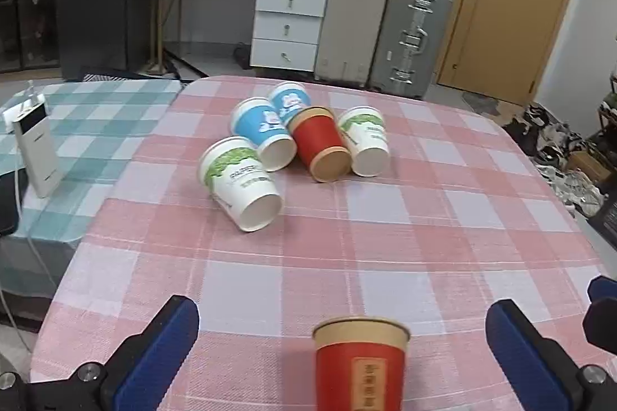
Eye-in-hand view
How long would the red cup @ (323, 152) be if I held it up to a ruler? Use cm. Round it. Write numbers in words.
Answer: ten centimetres
Is the red cup @ (323, 152) more than 9.8 centimetres in width?
Answer: no
Let me know the depth of the red-and-kraft paper cup @ (360, 354). Use cm. Round it. Write numbers in words.
Answer: twenty centimetres
Estimate the distance from the camera to the red cup @ (323, 152). Use cm. Round it. Write numbers in words.
Answer: forty-one centimetres
